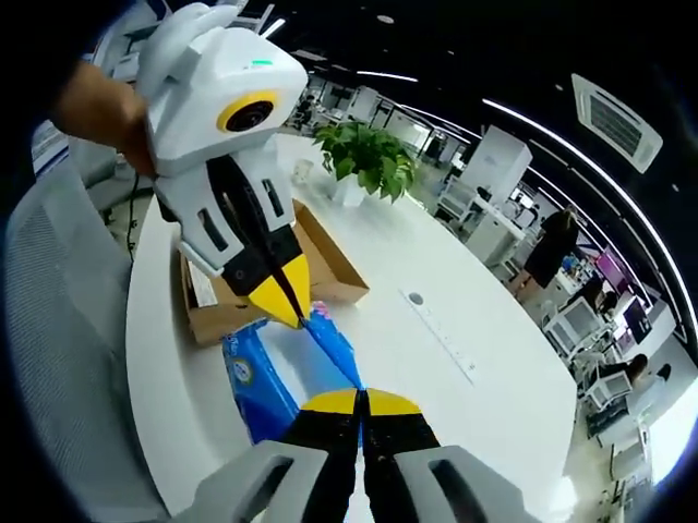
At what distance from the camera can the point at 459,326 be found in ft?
1.782

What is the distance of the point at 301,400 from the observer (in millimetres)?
127

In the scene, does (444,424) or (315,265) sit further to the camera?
(315,265)

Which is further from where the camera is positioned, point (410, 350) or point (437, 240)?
point (437, 240)

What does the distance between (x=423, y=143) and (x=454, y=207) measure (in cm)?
339.3

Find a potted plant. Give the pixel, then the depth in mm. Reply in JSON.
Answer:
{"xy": [365, 158], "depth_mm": 634}

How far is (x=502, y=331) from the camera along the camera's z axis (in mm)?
612

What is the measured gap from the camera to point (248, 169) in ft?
0.381

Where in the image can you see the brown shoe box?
(333, 277)

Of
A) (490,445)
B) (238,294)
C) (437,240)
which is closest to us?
(238,294)

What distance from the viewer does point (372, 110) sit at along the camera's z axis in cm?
510.1

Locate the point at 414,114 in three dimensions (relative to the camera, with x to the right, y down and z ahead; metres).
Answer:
(1.513, -4.495, 4.933)

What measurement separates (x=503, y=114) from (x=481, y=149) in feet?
3.755

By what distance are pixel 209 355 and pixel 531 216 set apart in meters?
5.941

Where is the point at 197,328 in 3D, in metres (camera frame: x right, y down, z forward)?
(-0.204, 0.061, 0.236)

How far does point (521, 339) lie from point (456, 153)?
19.058 feet

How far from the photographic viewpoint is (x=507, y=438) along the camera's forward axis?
328mm

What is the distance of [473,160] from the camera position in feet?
14.712

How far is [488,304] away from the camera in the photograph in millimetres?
695
